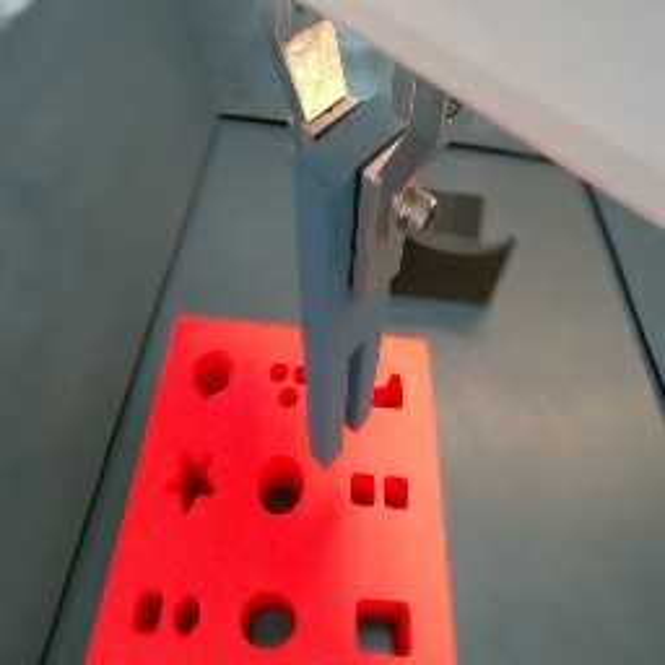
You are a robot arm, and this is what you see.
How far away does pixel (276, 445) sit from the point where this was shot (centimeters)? 31.5 cm from the camera.
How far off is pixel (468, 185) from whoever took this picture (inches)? Close to 21.7 in.
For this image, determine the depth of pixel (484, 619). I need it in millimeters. Approximately 311 mm.
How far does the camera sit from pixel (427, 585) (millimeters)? It's roughly 274 mm from the lens.
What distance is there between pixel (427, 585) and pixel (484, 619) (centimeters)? About 7.5 cm apart.
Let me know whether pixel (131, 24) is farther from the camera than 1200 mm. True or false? false
